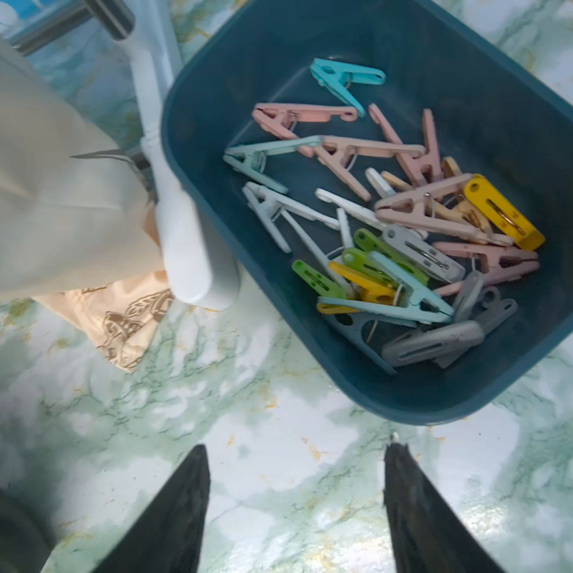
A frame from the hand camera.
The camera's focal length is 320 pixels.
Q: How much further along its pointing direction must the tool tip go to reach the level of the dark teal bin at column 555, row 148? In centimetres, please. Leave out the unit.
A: 11.5
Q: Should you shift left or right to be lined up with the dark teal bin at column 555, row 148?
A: right
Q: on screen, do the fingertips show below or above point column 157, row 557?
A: above
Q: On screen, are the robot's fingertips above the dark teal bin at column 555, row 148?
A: no
